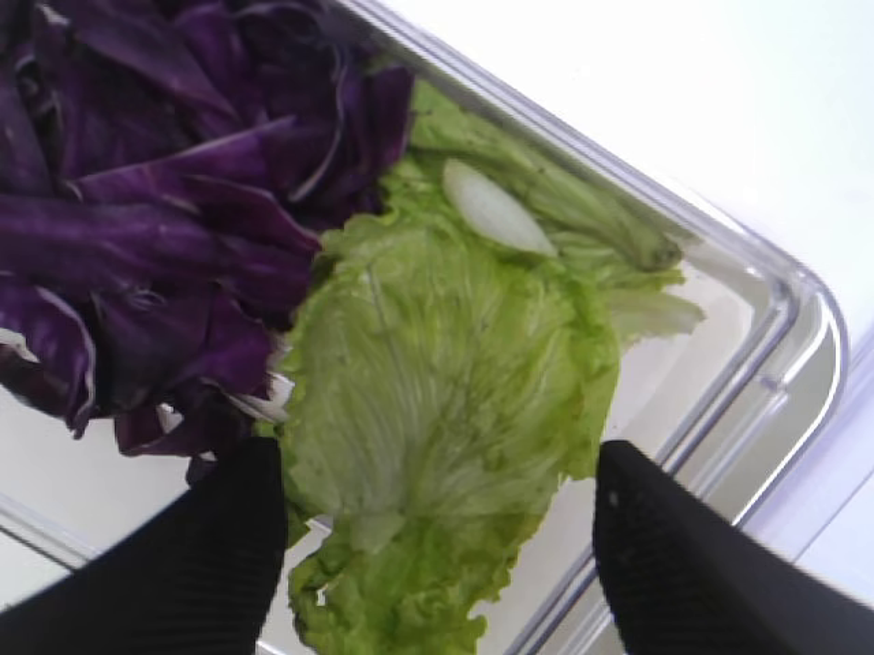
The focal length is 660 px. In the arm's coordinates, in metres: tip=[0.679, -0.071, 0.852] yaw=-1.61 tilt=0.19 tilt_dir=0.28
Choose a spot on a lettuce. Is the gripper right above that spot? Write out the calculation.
Lettuce: pixel (444, 411)
Where the gripper would land: (447, 418)
Error right in the image ≈ -0.001 m
Error up in the image ≈ 0.002 m
Image right, in the arm's axes = (cos(yaw), sin(yaw)) = (cos(-1.61), sin(-1.61)) = (-0.039, -0.999)
Image up, in the arm's axes = (-sin(yaw), cos(yaw)) = (0.999, -0.039)
Move = error right × image right + error up × image up = -0.001 × (-0.039, -0.999) + 0.002 × (0.999, -0.039) = (0.002, 0.001) m
Goal = tip + move = (0.679, -0.071) + (0.002, 0.001) = (0.681, -0.070) m
Length of the move = √(0.002² + 0.001²) = 0.002 m
Lined up (within 0.02 m)? 0.002 < 0.02, so yes
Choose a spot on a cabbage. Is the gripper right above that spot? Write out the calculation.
Cabbage: pixel (152, 205)
Where the gripper would land: (447, 418)
Error right in the image ≈ -0.066 m
Error up in the image ≈ 0.047 m
Image right, in the arm's axes = (cos(yaw), sin(yaw)) = (cos(-1.61), sin(-1.61)) = (-0.039, -0.999)
Image up, in the arm's axes = (-sin(yaw), cos(yaw)) = (0.999, -0.039)
Move = error right × image right + error up × image up = -0.066 × (-0.039, -0.999) + 0.047 × (0.999, -0.039) = (0.050, 0.064) m
Goal = tip + move = (0.679, -0.071) + (0.050, 0.064) = (0.729, -0.007) m
Length of the move = √(0.050² + 0.064²) = 0.081 m
Lined up (within 0.02 m)? 0.081 ≥ 0.02, so no
